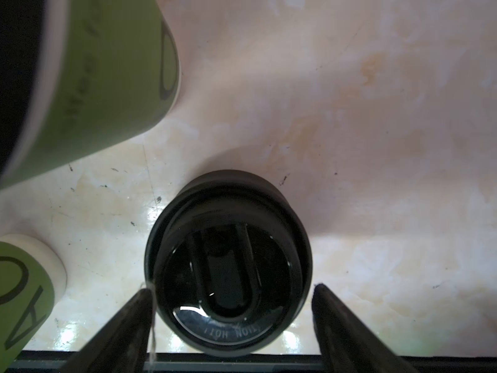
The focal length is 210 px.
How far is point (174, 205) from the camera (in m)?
0.109
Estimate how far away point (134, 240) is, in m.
0.145
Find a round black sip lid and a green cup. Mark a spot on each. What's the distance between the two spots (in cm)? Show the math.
Round black sip lid: pixel (229, 251), depth ≈ 9.6 cm
Green cup: pixel (3, 276), depth ≈ 11.9 cm
Difference in the image plane ≈ 13.2 cm
Depth difference = 11.9 − 9.6 = 2.3 cm
Distance = √(difference in the image plane² + depth difference²) = √(13.2² + 2.3²) = 13.4 cm
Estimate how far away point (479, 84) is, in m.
0.113
